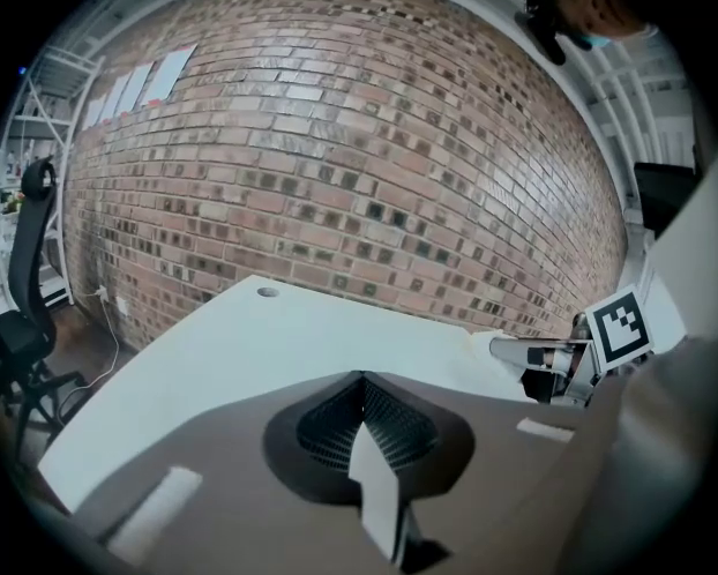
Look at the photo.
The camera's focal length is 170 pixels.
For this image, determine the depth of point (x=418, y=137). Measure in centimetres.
41.7 centimetres.
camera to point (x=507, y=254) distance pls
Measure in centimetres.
57.2 centimetres.
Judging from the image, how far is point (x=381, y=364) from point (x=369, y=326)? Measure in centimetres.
13.7 centimetres.
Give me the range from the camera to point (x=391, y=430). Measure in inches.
3.0 inches.
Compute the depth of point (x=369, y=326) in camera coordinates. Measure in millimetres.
443 millimetres.
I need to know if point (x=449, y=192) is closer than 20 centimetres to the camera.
No.
